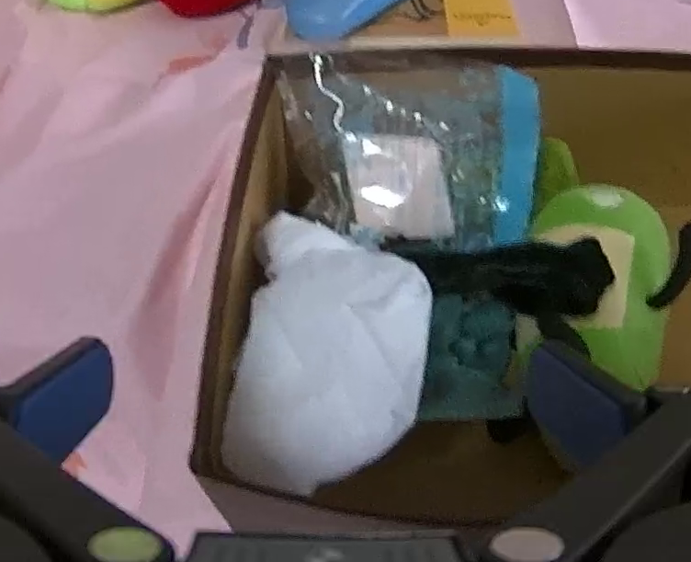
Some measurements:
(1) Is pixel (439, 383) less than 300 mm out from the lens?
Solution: Yes.
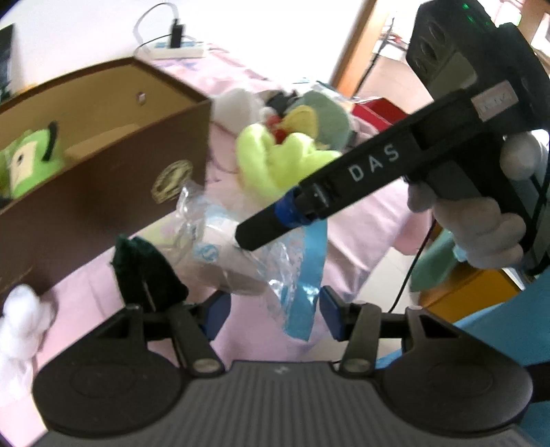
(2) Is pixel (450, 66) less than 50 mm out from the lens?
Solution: No.
